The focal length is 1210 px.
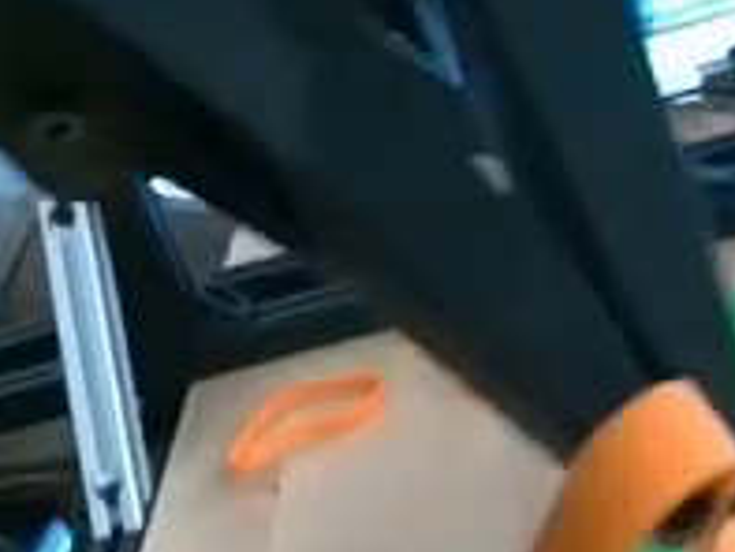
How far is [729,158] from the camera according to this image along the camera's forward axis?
0.573m

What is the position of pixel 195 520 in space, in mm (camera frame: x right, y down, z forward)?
(-63, 93, 466)

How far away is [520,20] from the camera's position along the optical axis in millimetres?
90

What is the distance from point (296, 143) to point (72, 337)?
43.5 cm

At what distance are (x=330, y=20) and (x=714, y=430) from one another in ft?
0.132

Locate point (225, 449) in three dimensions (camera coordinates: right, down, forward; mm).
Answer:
(-56, 72, 508)

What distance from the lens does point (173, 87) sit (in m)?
0.092

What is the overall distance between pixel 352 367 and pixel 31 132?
425 millimetres

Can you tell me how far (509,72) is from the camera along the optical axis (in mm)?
90

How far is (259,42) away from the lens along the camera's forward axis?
0.299 ft

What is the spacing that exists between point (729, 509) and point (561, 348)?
17mm

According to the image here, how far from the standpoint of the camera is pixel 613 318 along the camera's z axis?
8.6 centimetres

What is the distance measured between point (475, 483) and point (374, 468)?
4.7 centimetres

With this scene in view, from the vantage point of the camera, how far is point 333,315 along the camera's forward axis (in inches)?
22.01

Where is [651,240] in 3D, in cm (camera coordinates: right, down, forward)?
(2.0, -0.3, 8.5)

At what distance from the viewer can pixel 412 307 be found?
0.088 meters

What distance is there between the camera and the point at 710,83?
67.5 cm
